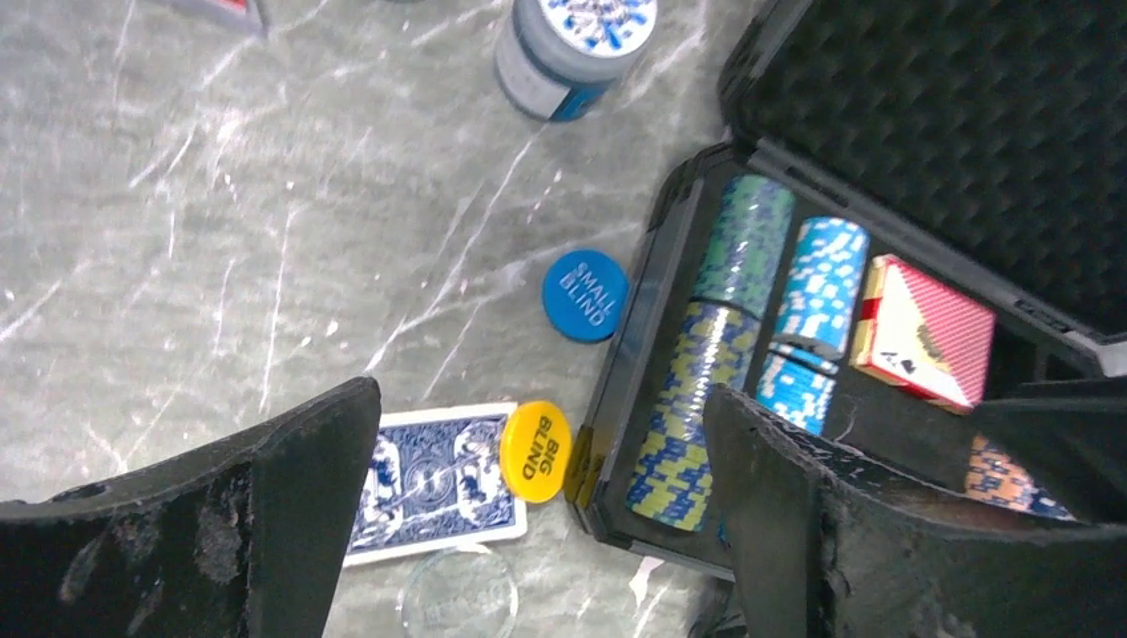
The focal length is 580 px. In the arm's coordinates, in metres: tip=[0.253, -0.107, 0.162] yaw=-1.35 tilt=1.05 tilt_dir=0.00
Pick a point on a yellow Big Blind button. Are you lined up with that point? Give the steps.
Yellow Big Blind button: pixel (537, 431)
Going straight down, the gripper lands at: (440, 388)
Error right in the image ≈ 0.046 m
Error up in the image ≈ -0.020 m
Image right, in the arm's axes = (cos(yaw), sin(yaw)) = (cos(-1.35), sin(-1.35)) = (0.219, -0.976)
Image up, in the arm's axes = (-sin(yaw), cos(yaw)) = (0.976, 0.219)
Move = error right × image right + error up × image up = 0.046 × (0.219, -0.976) + (-0.020) × (0.976, 0.219) = (-0.009, -0.049) m
Goal = tip + move = (0.253, -0.107) + (-0.009, -0.049) = (0.244, -0.156) m
Distance to move = √((-0.009)² + (-0.049)²) = 0.050 m
Lined up (within 0.02 m)? 0.050 ≥ 0.02, so no
